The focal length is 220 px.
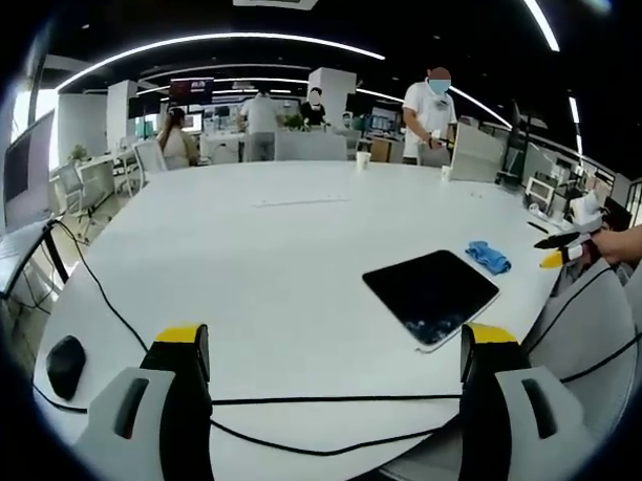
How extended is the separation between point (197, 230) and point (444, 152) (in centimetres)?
180.8

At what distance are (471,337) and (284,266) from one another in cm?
31.2

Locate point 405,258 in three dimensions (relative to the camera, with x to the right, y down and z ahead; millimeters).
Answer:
(160, 34, 400)

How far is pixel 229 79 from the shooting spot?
410.8 centimetres

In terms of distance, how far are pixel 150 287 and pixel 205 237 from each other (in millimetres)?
175

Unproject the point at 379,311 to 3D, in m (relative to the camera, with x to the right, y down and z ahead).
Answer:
(0.078, 0.097, 0.284)

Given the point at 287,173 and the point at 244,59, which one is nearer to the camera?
the point at 287,173

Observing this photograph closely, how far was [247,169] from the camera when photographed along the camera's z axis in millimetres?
1007

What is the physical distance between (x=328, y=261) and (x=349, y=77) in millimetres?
5502

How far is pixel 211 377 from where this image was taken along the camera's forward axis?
0.182 m

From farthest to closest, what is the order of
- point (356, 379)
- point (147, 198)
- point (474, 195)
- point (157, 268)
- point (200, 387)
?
point (474, 195), point (147, 198), point (157, 268), point (356, 379), point (200, 387)

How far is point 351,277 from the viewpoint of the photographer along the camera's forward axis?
1.140 ft

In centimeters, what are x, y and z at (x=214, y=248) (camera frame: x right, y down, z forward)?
(-20.6, 1.6, 39.5)

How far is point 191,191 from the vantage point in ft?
2.369

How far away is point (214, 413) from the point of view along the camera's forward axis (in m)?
0.147

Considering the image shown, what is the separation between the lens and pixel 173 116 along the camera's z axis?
154.1 centimetres

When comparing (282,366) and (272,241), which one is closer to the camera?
(282,366)

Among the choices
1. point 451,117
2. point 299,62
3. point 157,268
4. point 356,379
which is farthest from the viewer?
point 299,62

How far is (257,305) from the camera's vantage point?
0.285 metres

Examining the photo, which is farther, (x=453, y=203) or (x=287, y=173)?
(x=287, y=173)

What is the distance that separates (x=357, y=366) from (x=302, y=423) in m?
0.089

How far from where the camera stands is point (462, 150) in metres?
1.102

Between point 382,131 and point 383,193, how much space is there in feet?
15.992
